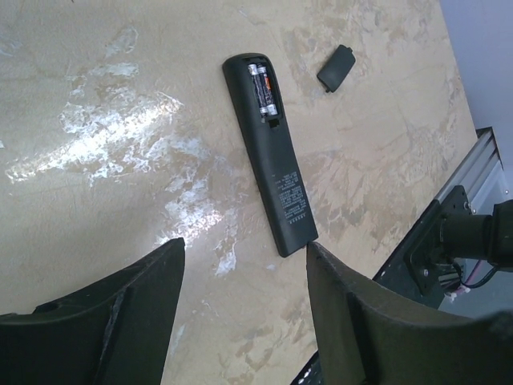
gripper opening for the small black cover at (x=337, y=67) = 0.026 meters
distance from the small black cover at (x=337, y=67) to the battery at (x=262, y=71) = 0.117 meters
